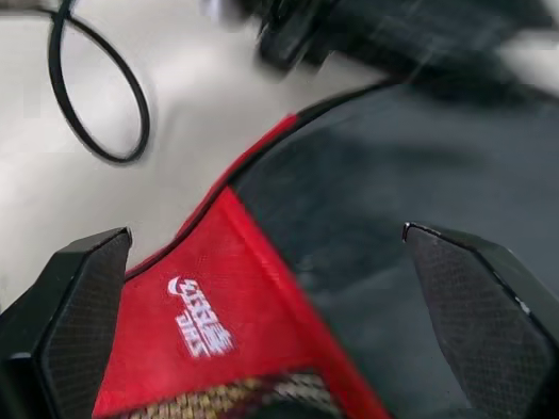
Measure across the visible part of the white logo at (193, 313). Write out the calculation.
True size ~ 3.8 cm
Edge pixels: (174, 278), (216, 355)
Apparent size = sqrt((216 - 174)**2 + (355 - 278)**2) = 88 px
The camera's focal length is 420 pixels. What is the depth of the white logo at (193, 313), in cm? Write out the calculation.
Depth = focal length * true size / apparent size = 420 * 3.8 / 88 = 18.1 cm
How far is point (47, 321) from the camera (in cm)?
6.4
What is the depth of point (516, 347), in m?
0.07
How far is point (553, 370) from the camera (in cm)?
5.8
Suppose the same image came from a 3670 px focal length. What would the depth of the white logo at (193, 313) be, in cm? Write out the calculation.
Depth = focal length * true size / apparent size = 3670 * 3.8 / 88 = 158.5 cm
